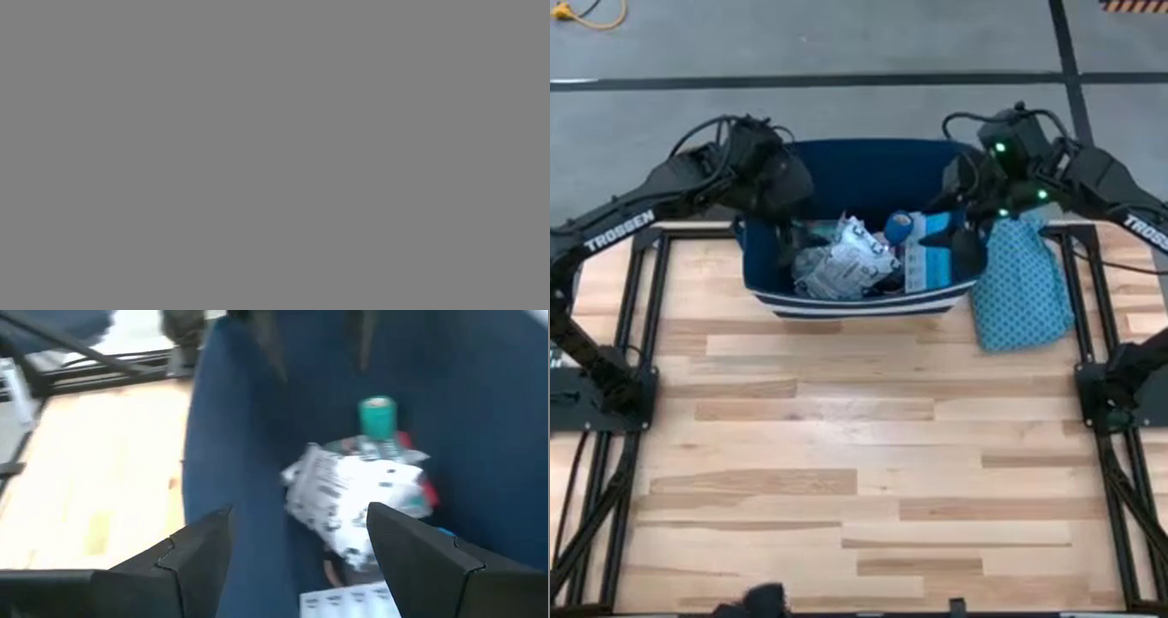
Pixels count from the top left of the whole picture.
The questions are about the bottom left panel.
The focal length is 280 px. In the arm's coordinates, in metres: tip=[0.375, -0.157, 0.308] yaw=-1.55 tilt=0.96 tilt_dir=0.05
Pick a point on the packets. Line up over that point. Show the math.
Packets: pixel (359, 502)
Spot straight below the gripper: (293, 604)
Error right in the image ≈ 0.075 m
Error up in the image ≈ 0.092 m
Image right, in the arm's axes = (cos(yaw), sin(yaw)) = (cos(-1.55), sin(-1.55)) = (0.021, -1.000)
Image up, in the arm's axes = (-sin(yaw), cos(yaw)) = (1.000, 0.021)
Move = error right × image right + error up × image up = 0.075 × (0.021, -1.000) + 0.092 × (1.000, 0.021) = (0.094, -0.073) m
Goal = tip + move = (0.375, -0.157) + (0.094, -0.073) = (0.469, -0.230) m
Distance to move = √(0.094² + (-0.073)²) = 0.119 m
Lined up before the move (within 0.02 m)? 0.119 ≥ 0.02, so no
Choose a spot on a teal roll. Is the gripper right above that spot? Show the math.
Teal roll: pixel (376, 416)
Spot straight below the gripper: (293, 604)
Error right in the image ≈ 0.135 m
Error up in the image ≈ 0.258 m
Image right, in the arm's axes = (cos(yaw), sin(yaw)) = (cos(-1.55), sin(-1.55)) = (0.021, -1.000)
Image up, in the arm's axes = (-sin(yaw), cos(yaw)) = (1.000, 0.021)
Move = error right × image right + error up × image up = 0.135 × (0.021, -1.000) + 0.258 × (1.000, 0.021) = (0.261, -0.130) m
Goal = tip + move = (0.375, -0.157) + (0.261, -0.130) = (0.636, -0.287) m
Distance to move = √(0.261² + (-0.130)²) = 0.292 m
Lined up (within 0.02 m)? 0.292 ≥ 0.02, so no
